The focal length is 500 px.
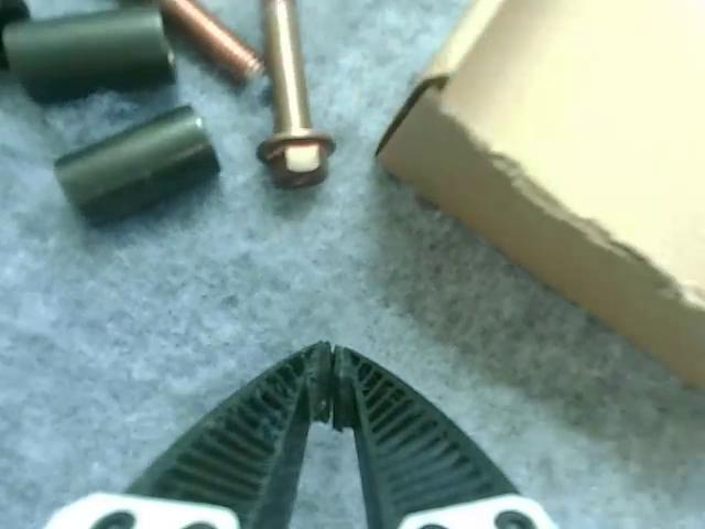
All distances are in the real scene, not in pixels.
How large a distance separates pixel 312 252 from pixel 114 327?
5.4 centimetres

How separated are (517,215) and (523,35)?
2.81 inches

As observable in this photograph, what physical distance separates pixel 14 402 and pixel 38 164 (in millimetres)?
59

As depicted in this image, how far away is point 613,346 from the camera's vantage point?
0.15 metres

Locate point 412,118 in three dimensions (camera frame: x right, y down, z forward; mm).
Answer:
(10, -31, 103)

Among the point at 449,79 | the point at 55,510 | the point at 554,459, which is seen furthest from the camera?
the point at 554,459

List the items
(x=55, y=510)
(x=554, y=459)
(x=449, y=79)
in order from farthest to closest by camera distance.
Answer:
(x=554, y=459) → (x=55, y=510) → (x=449, y=79)

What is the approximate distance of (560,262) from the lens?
12.6cm

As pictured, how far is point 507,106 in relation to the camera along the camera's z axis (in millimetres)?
149

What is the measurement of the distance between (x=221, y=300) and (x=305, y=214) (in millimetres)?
32

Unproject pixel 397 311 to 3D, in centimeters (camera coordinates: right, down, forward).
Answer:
(0.9, 1.3, 14.1)

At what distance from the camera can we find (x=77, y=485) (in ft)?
0.40

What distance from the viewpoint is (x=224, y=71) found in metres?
0.13

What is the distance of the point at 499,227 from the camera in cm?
12.8

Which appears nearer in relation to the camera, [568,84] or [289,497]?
[289,497]

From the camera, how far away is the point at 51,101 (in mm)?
121

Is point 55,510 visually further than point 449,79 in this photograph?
Yes

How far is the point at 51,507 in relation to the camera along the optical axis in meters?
0.12

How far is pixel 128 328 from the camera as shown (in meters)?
0.13

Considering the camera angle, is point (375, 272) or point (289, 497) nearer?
point (289, 497)

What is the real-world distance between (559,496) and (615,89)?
12.5 centimetres

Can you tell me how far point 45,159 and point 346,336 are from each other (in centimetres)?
8.9

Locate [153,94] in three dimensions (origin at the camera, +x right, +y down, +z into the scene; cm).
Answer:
(-5.5, -4.4, 13.0)
